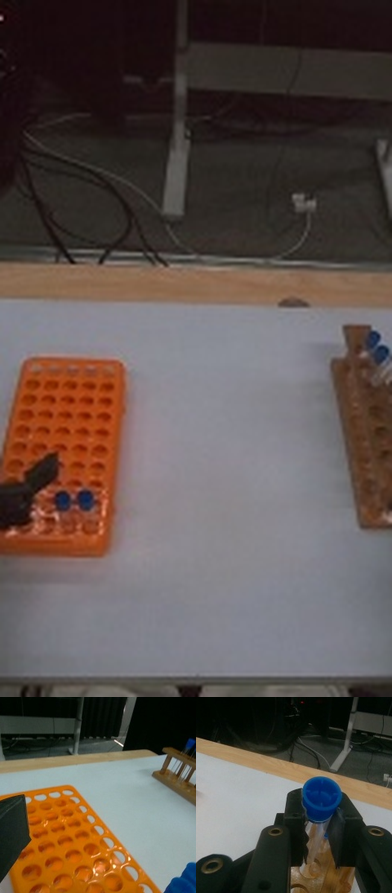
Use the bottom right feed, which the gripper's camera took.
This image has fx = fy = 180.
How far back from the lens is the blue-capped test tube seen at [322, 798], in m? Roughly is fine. Looks like 0.09 metres.
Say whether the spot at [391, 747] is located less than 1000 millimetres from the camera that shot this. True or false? false
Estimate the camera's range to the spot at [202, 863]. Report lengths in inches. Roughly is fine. Estimated at 2 inches.
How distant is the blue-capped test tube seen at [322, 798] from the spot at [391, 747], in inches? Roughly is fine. Looks like 80 inches.
